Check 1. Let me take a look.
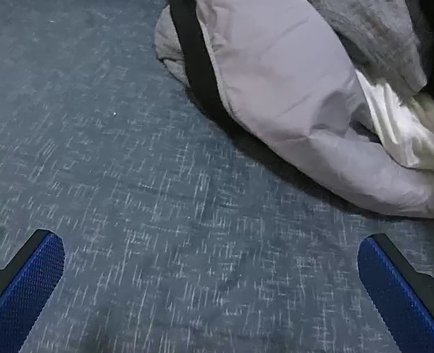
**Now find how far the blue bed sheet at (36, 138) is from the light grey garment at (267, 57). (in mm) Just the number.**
217

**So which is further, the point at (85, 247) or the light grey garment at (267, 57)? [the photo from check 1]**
light grey garment at (267, 57)

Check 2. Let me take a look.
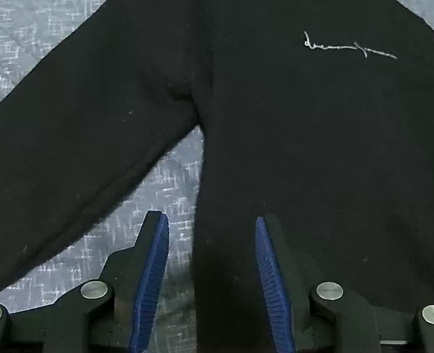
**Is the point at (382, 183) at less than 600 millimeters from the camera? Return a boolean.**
true

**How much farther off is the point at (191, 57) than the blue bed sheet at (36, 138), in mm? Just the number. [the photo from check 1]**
72

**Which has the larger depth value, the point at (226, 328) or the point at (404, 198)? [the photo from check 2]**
point at (404, 198)

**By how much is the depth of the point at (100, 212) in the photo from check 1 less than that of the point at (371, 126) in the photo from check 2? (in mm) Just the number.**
81

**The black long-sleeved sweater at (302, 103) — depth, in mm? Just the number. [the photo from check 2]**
327

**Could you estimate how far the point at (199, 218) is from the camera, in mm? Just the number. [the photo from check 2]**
267

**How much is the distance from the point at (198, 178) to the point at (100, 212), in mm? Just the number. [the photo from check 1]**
89

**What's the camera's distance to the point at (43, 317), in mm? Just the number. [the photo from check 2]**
73

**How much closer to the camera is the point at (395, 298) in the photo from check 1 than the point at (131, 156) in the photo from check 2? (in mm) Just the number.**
182

